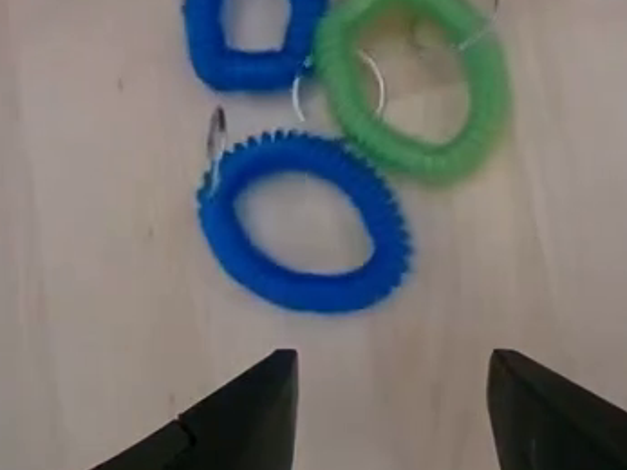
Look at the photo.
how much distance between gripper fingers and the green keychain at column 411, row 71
0.086 metres
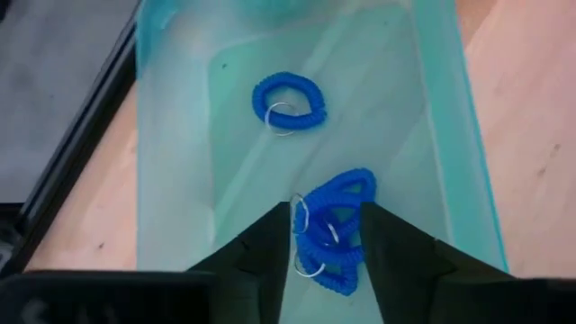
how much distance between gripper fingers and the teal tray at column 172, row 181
0.138 metres
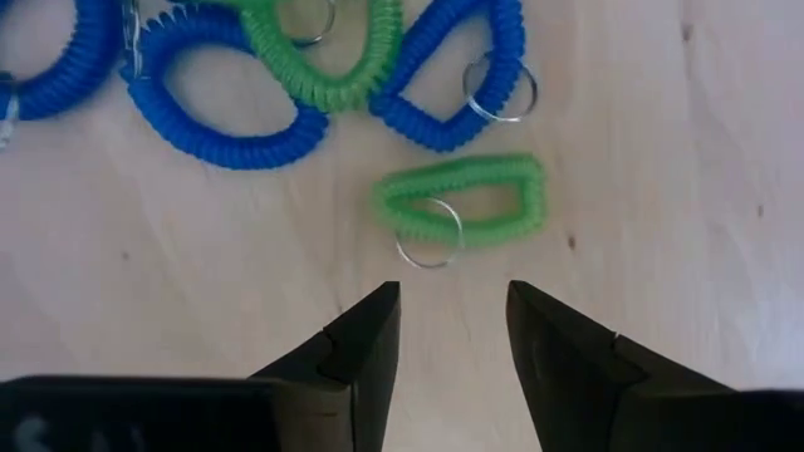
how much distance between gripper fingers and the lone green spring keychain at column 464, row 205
0.040 metres
